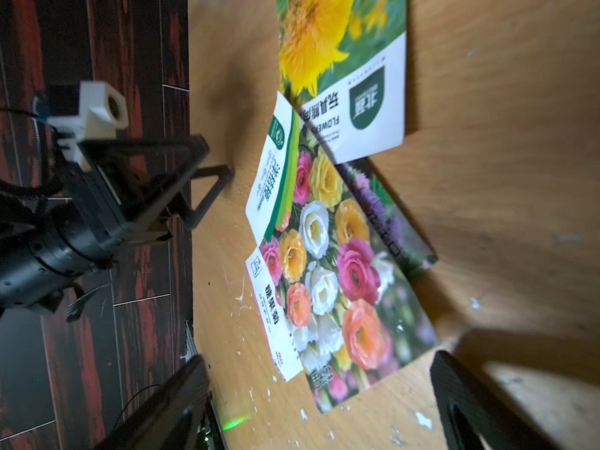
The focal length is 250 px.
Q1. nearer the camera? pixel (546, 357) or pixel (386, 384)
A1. pixel (546, 357)

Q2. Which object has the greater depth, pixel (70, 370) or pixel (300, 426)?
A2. pixel (70, 370)

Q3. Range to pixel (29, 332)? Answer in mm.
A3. 531 mm

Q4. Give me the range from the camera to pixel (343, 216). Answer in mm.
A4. 136 mm

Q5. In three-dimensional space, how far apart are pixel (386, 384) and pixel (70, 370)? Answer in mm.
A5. 751 mm

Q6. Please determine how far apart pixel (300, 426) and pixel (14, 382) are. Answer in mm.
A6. 680 mm

